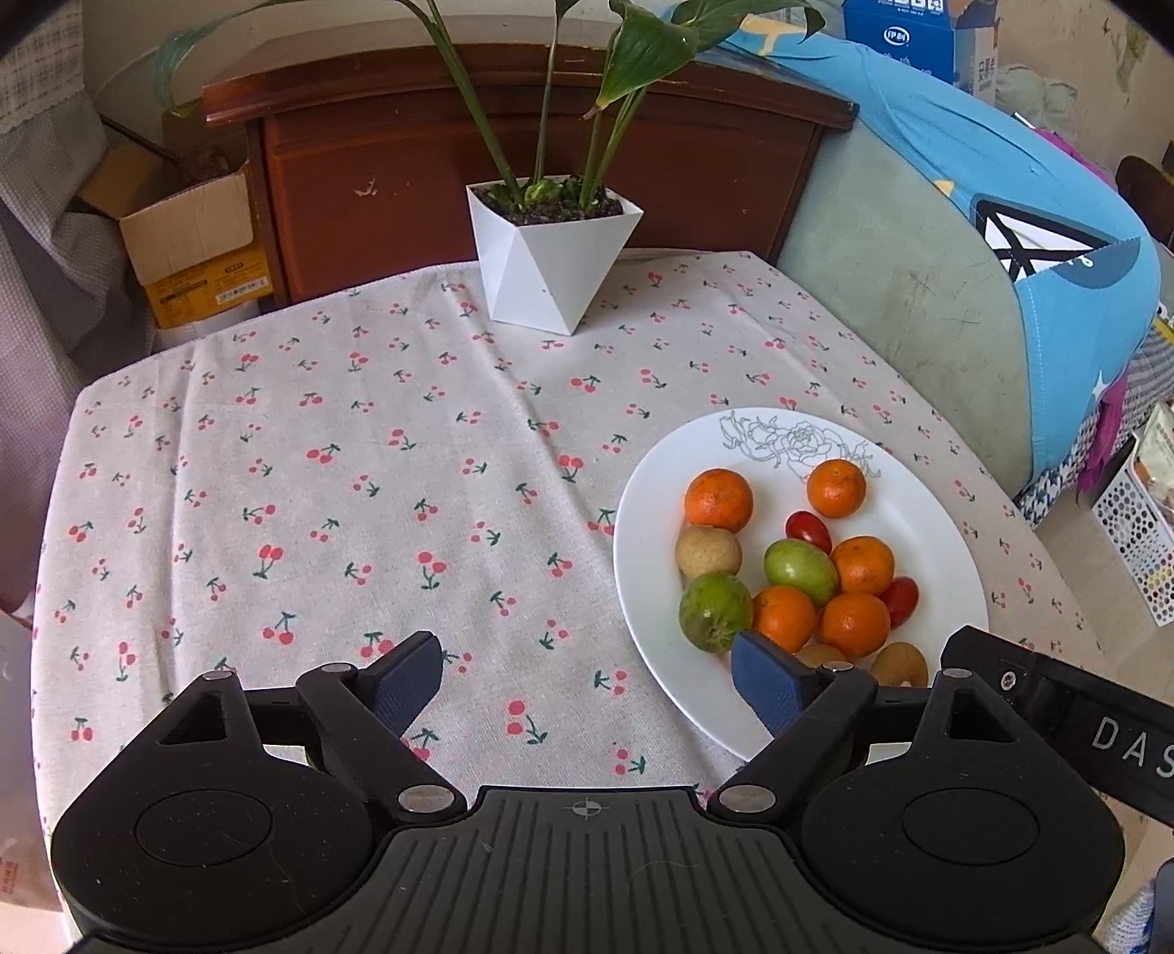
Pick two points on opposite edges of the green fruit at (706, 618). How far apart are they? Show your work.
Physical size ~ 3.0 cm
Opposite edges: (688, 639), (740, 582)
Size in the image = sqrt((740 - 688)**2 + (639 - 582)**2) = 77 px
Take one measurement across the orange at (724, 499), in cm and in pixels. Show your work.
Physical size ~ 3.1 cm
Opposite edges: (686, 492), (752, 505)
Size in the image = sqrt((752 - 686)**2 + (505 - 492)**2) = 67 px
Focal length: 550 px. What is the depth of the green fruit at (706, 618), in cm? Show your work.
Distance from the camera = focal length * physical size / size in the image = 550 * 3.0 / 77 = 21.4 cm
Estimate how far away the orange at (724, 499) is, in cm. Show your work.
Distance from the camera = focal length * physical size / size in the image = 550 * 3.1 / 67 = 25.4 cm
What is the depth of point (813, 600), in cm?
22.0
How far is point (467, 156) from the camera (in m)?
0.30
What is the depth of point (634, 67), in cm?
12.4
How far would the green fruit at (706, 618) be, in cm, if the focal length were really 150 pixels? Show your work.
Distance from the camera = focal length * physical size / size in the image = 150 * 3.0 / 77 = 5.8 cm
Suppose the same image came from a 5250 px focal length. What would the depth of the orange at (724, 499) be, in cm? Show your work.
Distance from the camera = focal length * physical size / size in the image = 5250 * 3.1 / 67 = 242.9 cm
